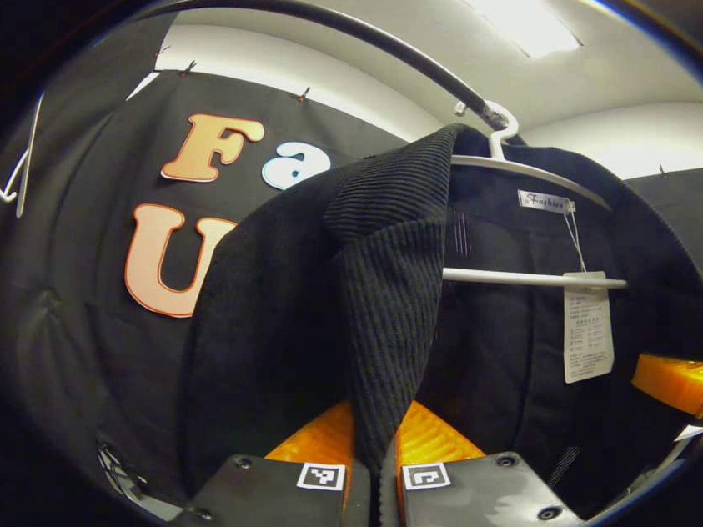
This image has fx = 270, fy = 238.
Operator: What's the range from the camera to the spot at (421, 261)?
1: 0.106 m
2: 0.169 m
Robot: 1
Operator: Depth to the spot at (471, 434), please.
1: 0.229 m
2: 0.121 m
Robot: 2
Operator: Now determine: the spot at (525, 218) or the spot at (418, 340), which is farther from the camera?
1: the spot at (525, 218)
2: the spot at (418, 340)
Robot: 1
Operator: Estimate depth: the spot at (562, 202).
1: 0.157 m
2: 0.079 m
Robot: 1
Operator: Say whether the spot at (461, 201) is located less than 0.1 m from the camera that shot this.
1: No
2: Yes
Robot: 1
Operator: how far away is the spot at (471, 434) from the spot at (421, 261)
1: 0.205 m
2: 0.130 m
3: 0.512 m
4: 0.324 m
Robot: 2
